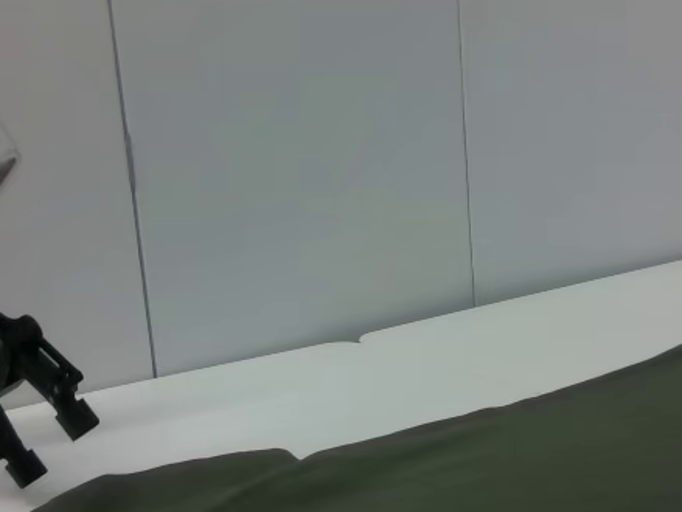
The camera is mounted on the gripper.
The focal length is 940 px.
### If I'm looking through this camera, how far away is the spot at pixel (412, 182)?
Approx. 40.8 inches.

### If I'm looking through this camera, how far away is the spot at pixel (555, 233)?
Approx. 45.5 inches.

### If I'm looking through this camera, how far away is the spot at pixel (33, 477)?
Approx. 24.4 inches.

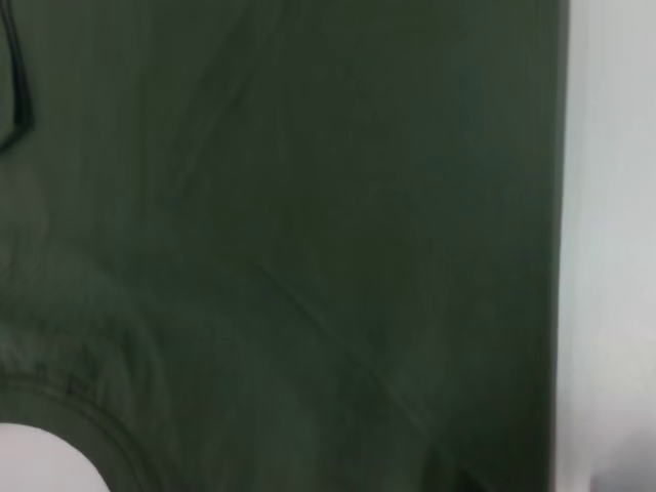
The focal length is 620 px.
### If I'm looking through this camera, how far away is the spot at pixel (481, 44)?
Approx. 8.3 inches.

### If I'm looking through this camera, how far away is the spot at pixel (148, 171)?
Approx. 11.8 inches.

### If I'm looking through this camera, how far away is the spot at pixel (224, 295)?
Approx. 10.6 inches.

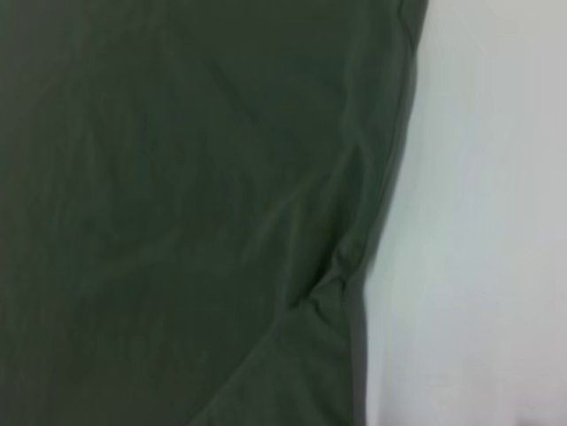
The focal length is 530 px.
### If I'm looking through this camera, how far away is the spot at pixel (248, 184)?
Approx. 12.0 inches.

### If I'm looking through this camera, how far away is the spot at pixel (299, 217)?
Approx. 10.9 inches.

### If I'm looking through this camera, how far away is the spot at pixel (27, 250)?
Approx. 15.5 inches.

